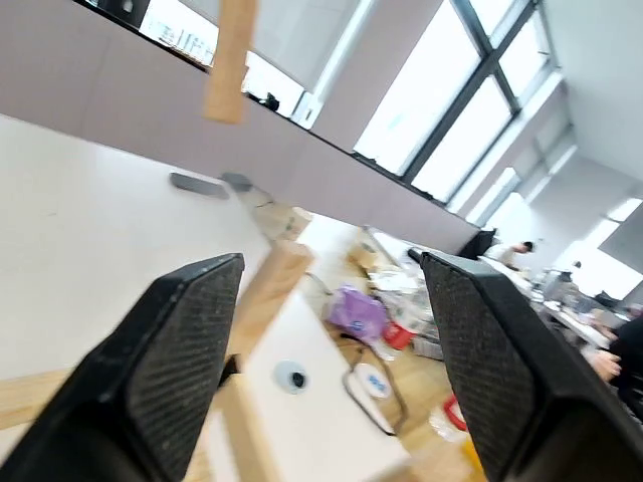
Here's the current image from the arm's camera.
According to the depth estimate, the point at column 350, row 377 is 52.9 centimetres from the camera.
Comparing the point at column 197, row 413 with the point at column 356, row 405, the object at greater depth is the point at column 356, row 405.
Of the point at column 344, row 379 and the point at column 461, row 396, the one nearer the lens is the point at column 461, row 396.
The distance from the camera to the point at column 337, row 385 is 49.4 centimetres.
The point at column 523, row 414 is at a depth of 5.6 centimetres.
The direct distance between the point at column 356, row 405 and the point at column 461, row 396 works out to 45.1 centimetres.
